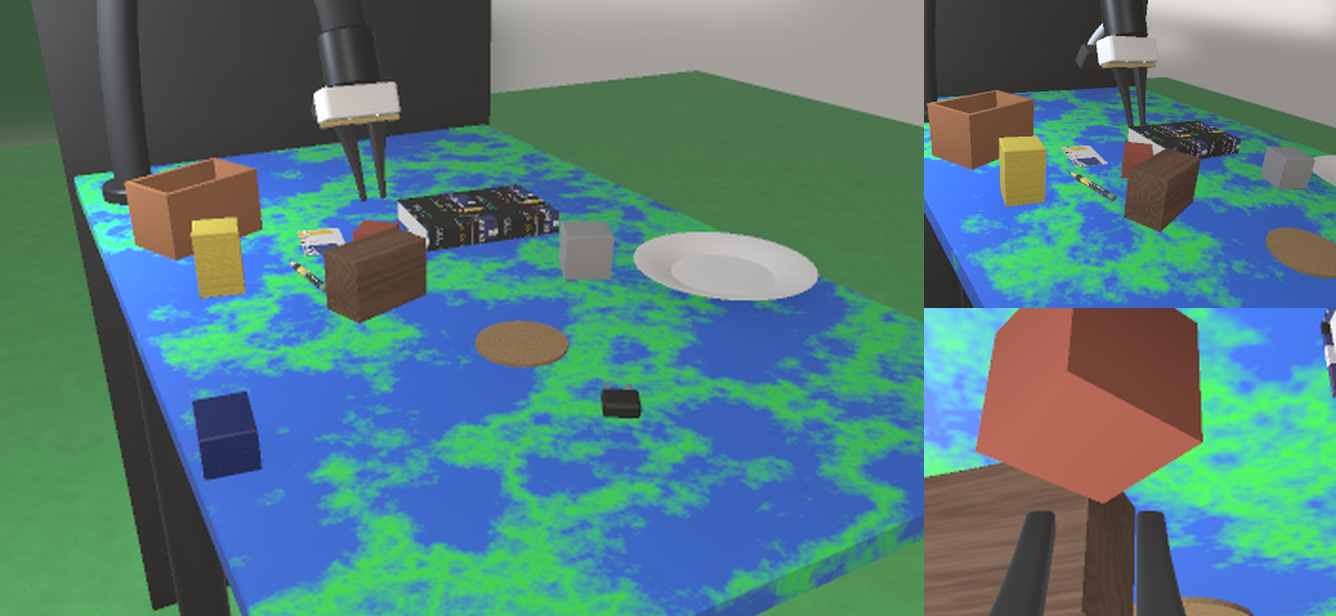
Q: How far does the cube at (1092, 382) lie from the point of view of this shot? No need to be exact. Don't use digits.
A: Six inches.
Q: How far does the block at (963, 559) lie from the point of view of this shot? No need to be exact. Don't use digits.
A: Ten inches.
Q: How far does the surface at (950, 318) lie from the point of view of this shot? No need to be exact. Don't use digits.
A: Eight inches.
